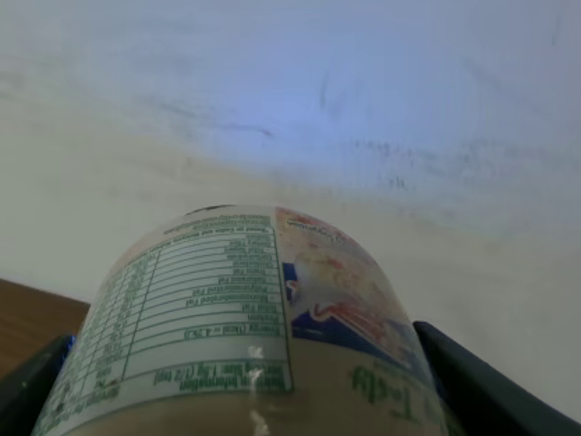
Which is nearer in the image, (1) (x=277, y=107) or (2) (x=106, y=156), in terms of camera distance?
(1) (x=277, y=107)

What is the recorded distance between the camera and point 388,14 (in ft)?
0.631

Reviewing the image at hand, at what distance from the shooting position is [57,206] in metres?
0.257

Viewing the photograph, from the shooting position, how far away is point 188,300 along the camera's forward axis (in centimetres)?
7.1

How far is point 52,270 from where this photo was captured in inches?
11.03

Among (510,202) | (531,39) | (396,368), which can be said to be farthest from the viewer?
(510,202)

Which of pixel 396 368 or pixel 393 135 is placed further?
pixel 393 135

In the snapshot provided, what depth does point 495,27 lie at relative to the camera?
19.1 cm

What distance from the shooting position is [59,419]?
61mm

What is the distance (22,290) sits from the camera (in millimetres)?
287

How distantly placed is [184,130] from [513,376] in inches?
8.91

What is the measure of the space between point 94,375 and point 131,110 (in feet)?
0.610

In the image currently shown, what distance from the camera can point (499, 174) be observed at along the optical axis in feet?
0.717

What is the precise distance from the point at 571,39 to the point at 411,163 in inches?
3.02

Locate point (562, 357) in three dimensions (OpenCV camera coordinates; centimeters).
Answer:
(14.3, 7.4, 26.0)

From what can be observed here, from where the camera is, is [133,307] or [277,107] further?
[277,107]

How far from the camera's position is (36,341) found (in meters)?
0.255

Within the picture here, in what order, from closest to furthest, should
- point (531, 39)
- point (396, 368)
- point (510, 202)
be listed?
point (396, 368) → point (531, 39) → point (510, 202)

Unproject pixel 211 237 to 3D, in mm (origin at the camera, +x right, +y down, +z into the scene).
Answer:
(-15, 4, 85)

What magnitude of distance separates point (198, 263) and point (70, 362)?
0.027 meters

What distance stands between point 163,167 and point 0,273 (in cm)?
15.5

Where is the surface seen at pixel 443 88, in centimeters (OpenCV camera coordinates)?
(6.6, -5.6, 20.4)

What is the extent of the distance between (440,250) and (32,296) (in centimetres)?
25.4
